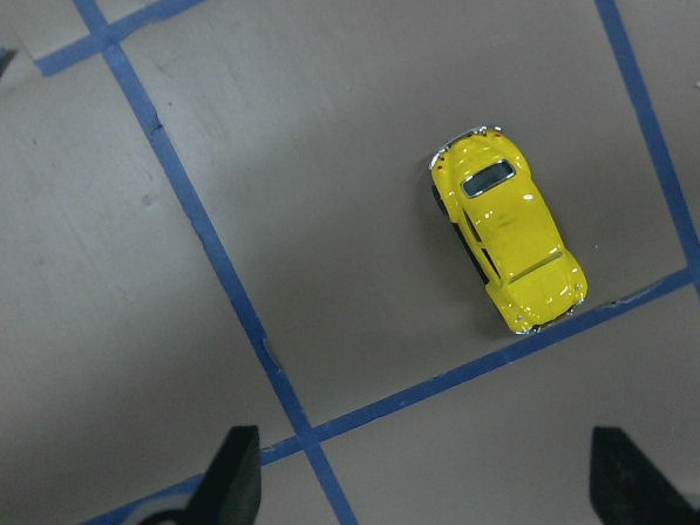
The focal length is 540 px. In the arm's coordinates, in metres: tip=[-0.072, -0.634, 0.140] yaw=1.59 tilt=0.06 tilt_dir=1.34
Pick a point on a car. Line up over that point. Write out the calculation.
Car: at (490, 199)
Going straight down, the gripper lands at: (387, 316)
Offset right in the picture ≈ 0.048 m
Offset up in the picture ≈ 0.065 m
Picture right, in the arm's axes = (cos(yaw), sin(yaw)) = (cos(1.59), sin(1.59)) = (-0.019, 1.000)
Picture up, in the arm's axes = (-sin(yaw), cos(yaw)) = (-1.000, -0.019)
Move = offset right × picture right + offset up × picture up = 0.048 × (-0.019, 1.000) + 0.065 × (-1.000, -0.019) = (-0.066, 0.047) m
Target = tip + move = (-0.072, -0.634) + (-0.066, 0.047) = (-0.138, -0.587) m
Length of the move = √((-0.066)² + 0.047²) = 0.081 m
Lined up already (within 0.02 m)? 0.081 ≥ 0.02, so no
